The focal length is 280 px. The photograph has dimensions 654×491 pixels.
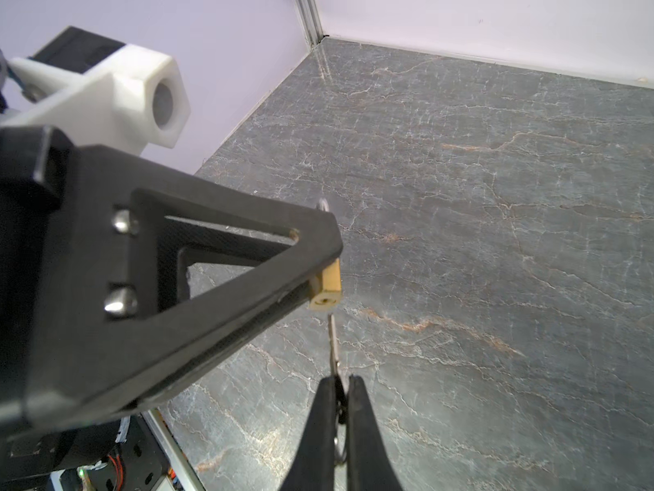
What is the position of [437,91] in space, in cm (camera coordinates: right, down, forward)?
(19.6, -25.5, 46.9)

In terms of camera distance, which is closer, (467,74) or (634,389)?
(634,389)

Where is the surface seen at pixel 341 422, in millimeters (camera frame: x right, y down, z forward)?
(4, 47, 81)

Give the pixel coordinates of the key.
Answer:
(333, 340)

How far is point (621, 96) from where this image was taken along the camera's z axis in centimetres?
36.3

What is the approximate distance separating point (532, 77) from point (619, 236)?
0.277 meters

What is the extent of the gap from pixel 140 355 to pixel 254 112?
61.9 centimetres

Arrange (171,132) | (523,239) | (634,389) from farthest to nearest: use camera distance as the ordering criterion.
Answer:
(523,239) → (634,389) → (171,132)

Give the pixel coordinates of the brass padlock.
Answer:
(327, 282)

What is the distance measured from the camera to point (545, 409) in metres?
0.251

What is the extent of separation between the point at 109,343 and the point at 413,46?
2.189 feet

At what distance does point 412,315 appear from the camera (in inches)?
12.67

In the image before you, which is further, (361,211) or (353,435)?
(361,211)

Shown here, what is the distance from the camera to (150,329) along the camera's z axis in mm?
69

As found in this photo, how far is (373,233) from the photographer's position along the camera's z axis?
0.383 meters

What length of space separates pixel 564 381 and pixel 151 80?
1.244 feet

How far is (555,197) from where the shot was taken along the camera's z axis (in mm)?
331

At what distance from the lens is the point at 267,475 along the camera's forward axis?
0.297 metres

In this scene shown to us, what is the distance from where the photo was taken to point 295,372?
0.334 meters
